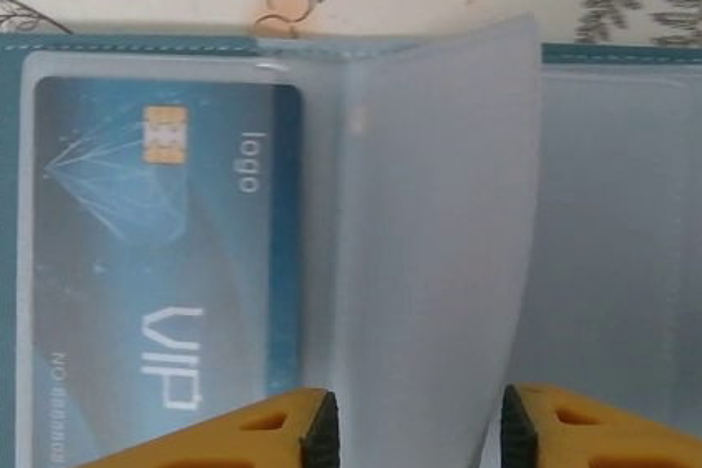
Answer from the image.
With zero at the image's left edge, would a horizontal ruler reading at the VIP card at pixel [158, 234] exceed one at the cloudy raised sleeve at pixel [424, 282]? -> No
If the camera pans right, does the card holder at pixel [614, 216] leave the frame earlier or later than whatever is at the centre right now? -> Later
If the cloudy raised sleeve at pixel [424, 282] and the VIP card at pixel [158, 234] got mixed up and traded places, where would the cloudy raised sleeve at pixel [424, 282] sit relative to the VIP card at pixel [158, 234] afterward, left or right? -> Left
